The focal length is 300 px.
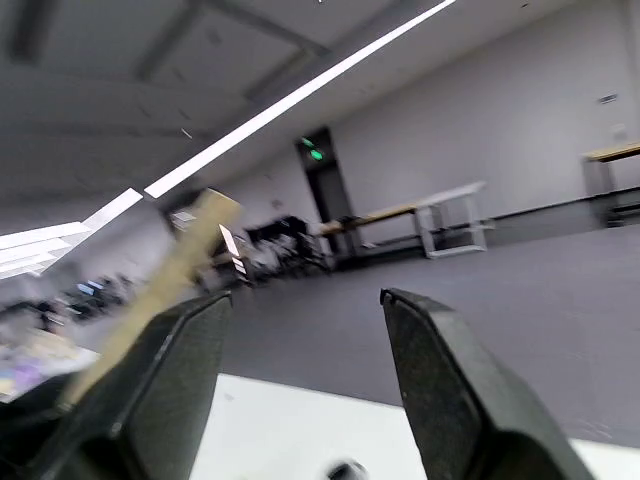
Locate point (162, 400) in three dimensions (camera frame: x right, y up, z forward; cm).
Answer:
(-3.0, -2.7, 5.9)

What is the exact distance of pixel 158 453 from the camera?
5.8 centimetres

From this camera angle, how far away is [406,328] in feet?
0.26

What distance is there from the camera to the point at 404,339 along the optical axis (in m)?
0.08

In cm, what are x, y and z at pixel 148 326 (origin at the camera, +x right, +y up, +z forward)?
(-3.9, -1.5, 7.0)

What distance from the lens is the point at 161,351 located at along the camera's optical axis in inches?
2.43

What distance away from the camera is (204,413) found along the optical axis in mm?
78

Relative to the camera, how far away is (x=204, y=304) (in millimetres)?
81

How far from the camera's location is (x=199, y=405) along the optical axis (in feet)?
0.24

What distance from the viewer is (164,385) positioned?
0.197 feet

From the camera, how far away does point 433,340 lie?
0.213ft

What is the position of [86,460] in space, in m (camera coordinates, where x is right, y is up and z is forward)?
(-0.037, -0.031, 0.048)
